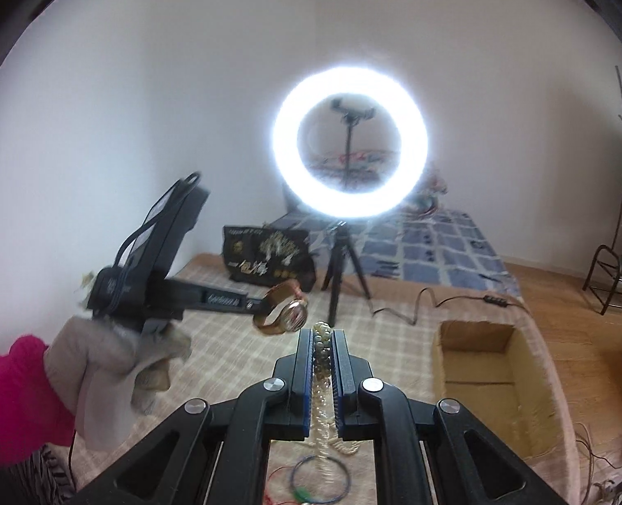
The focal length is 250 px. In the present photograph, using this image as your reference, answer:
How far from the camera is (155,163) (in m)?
0.562

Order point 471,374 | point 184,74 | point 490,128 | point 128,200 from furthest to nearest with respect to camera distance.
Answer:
1. point 490,128
2. point 184,74
3. point 128,200
4. point 471,374

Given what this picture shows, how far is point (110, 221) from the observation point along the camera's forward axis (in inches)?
18.13

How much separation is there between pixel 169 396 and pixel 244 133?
0.925 meters

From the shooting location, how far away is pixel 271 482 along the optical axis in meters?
0.194

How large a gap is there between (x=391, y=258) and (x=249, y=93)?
850 mm

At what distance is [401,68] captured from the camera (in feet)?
4.001

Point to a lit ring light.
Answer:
[350,143]

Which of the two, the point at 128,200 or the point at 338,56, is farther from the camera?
the point at 338,56

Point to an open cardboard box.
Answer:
(492,378)

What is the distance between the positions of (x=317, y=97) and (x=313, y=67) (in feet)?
4.524

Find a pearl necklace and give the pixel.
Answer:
(321, 353)

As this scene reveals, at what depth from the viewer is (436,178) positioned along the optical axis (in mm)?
972

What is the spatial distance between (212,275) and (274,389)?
627 millimetres

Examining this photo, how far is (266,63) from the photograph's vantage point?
91.4 cm

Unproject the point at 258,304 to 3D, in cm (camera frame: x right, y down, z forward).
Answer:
(-4.5, 4.4, 21.0)

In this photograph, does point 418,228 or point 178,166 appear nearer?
point 178,166

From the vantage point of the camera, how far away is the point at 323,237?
933mm

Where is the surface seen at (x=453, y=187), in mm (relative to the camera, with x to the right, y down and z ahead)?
(910, -429, 1404)

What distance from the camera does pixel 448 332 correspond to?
36.2cm
